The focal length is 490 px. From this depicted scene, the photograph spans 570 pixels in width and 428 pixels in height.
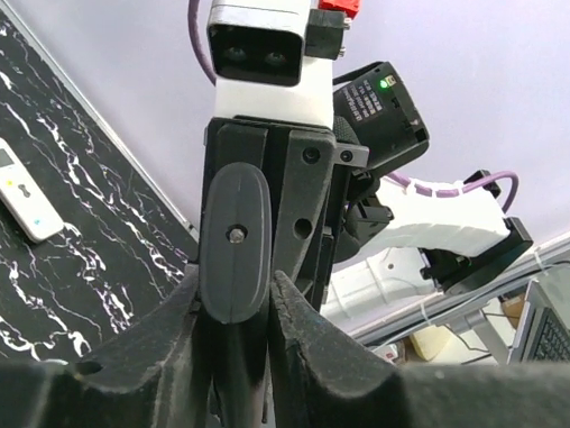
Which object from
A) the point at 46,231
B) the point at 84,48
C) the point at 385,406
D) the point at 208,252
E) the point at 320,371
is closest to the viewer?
the point at 385,406

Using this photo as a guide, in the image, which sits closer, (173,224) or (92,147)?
(92,147)

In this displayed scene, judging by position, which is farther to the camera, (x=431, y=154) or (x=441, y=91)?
(x=431, y=154)

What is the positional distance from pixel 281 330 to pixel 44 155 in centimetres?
62.5

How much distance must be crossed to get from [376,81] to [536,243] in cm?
67.4

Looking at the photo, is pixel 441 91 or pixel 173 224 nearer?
pixel 441 91

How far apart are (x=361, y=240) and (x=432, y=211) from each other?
3.64 inches

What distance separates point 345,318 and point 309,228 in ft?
1.299

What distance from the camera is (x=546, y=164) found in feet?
2.594

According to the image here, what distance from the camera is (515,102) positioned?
0.752 meters

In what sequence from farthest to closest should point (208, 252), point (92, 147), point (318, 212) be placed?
point (92, 147) > point (318, 212) > point (208, 252)

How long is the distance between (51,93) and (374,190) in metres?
0.568

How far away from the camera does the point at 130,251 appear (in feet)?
2.219

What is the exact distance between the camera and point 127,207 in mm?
722

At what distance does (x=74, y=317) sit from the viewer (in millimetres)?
531

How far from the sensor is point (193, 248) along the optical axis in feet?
2.694

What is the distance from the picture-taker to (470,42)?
2.355 feet

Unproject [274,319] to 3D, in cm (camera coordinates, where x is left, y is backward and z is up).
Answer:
(0.3, -10.8, -2.3)

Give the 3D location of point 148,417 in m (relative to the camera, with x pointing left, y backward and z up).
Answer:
(0.018, -0.064, -0.027)

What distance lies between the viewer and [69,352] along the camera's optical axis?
1.646 feet

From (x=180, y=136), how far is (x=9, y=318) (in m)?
0.454

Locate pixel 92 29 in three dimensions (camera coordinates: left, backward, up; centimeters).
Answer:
(31.7, -77.4, 30.3)

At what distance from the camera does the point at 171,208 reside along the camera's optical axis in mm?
865
